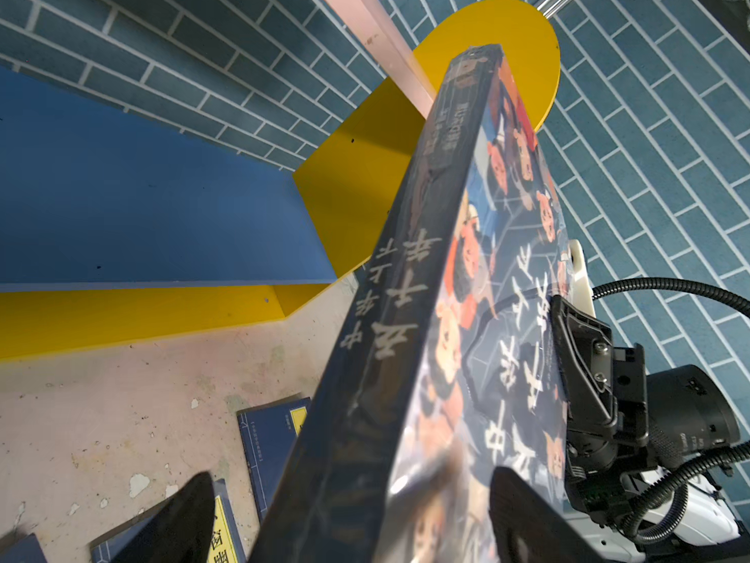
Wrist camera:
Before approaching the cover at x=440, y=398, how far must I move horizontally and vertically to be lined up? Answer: 2.4 centimeters to the right and 2.4 centimeters up
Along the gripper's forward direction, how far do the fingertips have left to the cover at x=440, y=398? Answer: 0.5 centimeters
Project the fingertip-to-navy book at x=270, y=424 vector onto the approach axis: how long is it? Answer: 29.9 centimeters
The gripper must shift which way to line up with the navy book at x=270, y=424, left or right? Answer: left
